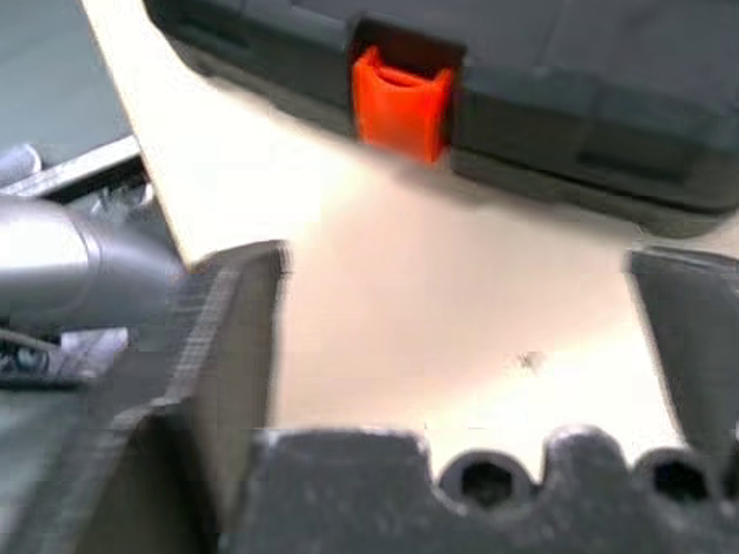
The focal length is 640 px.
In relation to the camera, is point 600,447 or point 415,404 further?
point 415,404

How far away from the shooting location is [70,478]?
0.063m

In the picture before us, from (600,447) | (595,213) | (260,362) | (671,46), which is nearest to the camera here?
(600,447)

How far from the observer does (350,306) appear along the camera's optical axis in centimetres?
22.4

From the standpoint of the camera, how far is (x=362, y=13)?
7.54 inches

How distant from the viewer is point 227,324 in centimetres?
7.4

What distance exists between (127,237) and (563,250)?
43.3 centimetres

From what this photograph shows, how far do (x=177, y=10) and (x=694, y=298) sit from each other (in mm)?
204

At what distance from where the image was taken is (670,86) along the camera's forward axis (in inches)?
6.72

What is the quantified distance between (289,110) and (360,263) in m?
0.068

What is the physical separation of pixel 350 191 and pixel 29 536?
0.191 meters

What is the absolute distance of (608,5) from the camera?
18.3cm

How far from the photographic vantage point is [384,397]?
8.33 inches

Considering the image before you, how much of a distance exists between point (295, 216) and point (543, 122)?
0.099 meters

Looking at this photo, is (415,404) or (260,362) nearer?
(260,362)

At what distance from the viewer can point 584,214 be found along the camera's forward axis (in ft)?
0.738

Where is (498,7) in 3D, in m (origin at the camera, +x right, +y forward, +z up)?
(0.039, 0.187, 0.081)

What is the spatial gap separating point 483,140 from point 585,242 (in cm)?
5.7

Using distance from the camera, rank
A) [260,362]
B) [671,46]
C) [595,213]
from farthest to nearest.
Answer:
[595,213], [671,46], [260,362]

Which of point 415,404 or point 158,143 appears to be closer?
point 415,404

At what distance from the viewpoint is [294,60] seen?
21.0 centimetres

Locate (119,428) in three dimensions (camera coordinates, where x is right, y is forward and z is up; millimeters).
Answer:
(-25, 67, -15)

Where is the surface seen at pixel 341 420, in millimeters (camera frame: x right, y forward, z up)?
(-9, 211, -46)
